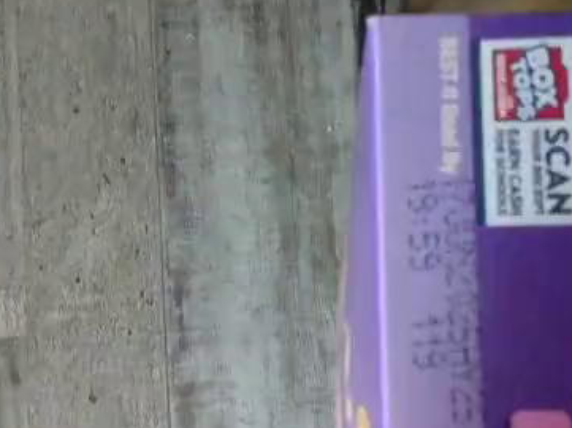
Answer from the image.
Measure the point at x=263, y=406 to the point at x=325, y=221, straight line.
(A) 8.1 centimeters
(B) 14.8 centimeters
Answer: A
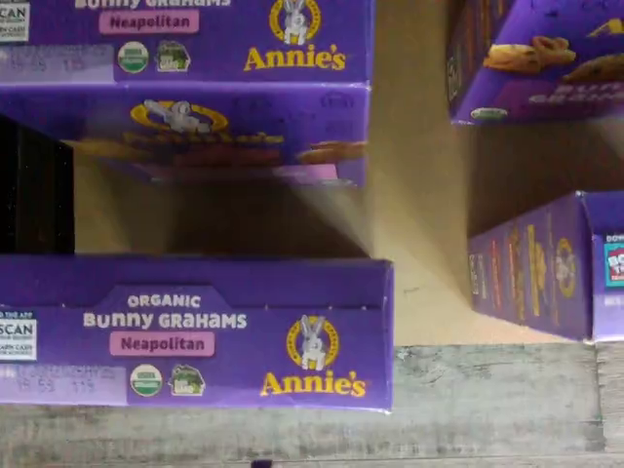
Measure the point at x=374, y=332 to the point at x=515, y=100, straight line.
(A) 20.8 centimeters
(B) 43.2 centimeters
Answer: A
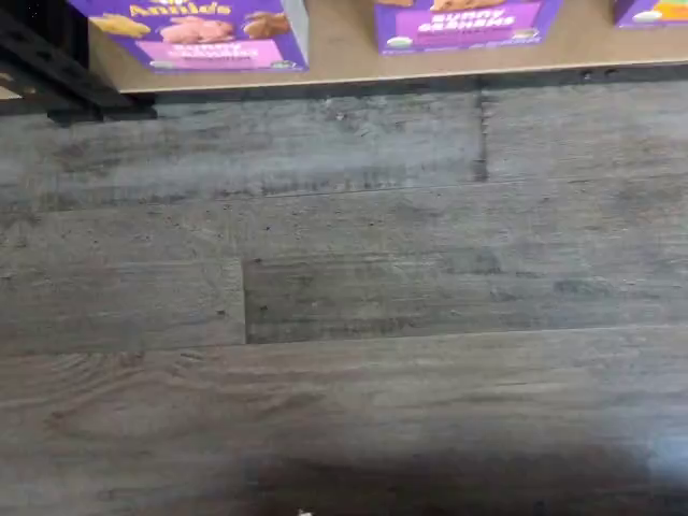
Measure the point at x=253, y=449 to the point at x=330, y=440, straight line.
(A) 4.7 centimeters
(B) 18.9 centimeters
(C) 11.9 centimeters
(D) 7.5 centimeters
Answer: D
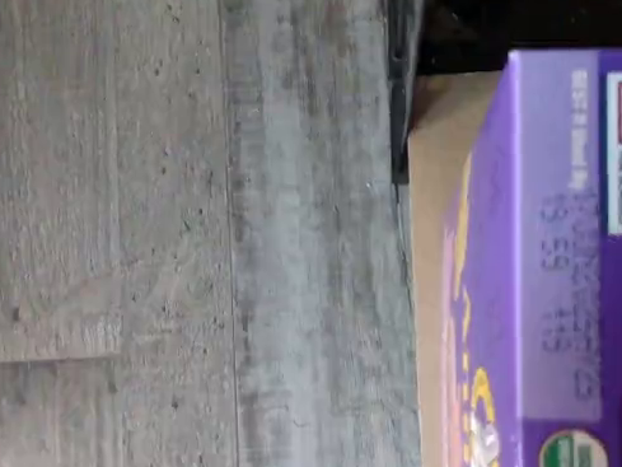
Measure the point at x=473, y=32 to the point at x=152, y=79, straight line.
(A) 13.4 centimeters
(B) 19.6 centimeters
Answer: B
